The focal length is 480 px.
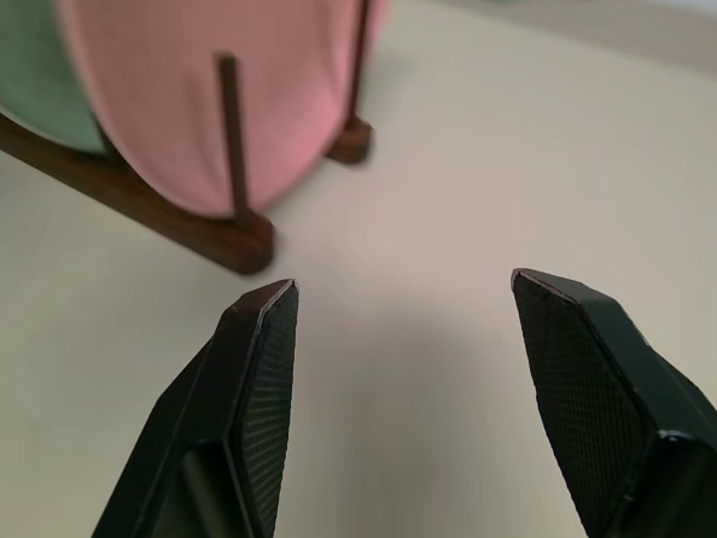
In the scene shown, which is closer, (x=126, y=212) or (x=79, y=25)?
(x=79, y=25)

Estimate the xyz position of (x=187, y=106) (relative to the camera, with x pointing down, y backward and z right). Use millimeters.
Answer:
(-60, -174, -63)

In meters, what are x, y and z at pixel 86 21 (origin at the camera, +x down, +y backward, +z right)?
(-0.063, -0.120, -0.070)

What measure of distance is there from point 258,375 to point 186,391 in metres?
0.010

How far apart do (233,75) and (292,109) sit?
7.9 centimetres

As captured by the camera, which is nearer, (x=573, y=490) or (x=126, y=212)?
(x=573, y=490)

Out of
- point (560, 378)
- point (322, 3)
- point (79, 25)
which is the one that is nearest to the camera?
point (560, 378)

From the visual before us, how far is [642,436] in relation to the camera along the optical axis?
0.192ft

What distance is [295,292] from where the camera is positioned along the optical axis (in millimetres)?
102

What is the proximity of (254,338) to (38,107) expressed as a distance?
182mm

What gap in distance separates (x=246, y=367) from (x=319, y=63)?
219 mm

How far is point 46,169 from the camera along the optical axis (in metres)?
0.236

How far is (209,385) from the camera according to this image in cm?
6.6

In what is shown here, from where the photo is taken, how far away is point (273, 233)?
21.7 cm

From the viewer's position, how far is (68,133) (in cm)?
20.4

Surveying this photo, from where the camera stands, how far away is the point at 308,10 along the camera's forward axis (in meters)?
0.233

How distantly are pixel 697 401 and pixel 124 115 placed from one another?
15.5 cm

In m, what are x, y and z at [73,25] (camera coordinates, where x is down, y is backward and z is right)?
(-0.060, -0.117, -0.071)

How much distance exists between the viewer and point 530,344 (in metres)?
0.096

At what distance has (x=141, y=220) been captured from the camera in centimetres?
22.4

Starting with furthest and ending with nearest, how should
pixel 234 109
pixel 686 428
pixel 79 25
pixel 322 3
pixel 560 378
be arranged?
pixel 322 3
pixel 234 109
pixel 79 25
pixel 560 378
pixel 686 428

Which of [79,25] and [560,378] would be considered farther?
[79,25]
